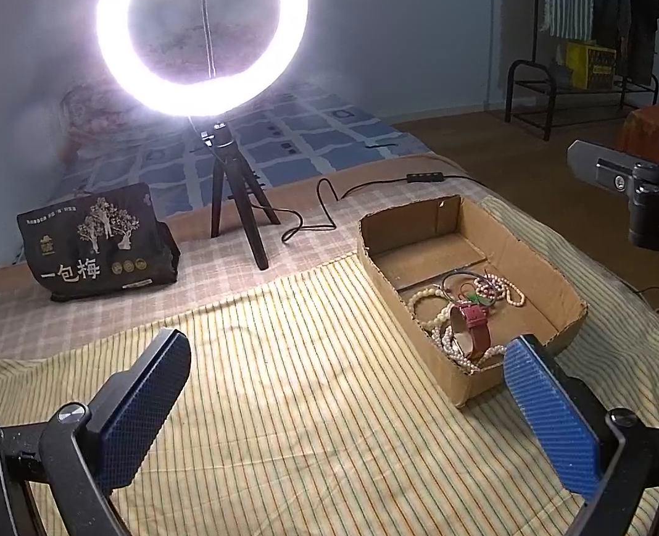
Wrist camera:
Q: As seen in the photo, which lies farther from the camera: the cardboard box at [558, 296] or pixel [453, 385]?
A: The cardboard box at [558, 296]
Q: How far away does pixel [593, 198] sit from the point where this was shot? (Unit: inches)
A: 48.3 in
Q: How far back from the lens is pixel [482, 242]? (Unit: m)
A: 0.492 m
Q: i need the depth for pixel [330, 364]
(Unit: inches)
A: 15.4 in
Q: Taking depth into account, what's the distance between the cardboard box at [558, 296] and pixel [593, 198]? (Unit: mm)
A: 1197 mm
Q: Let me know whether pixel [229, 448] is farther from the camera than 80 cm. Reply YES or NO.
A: NO
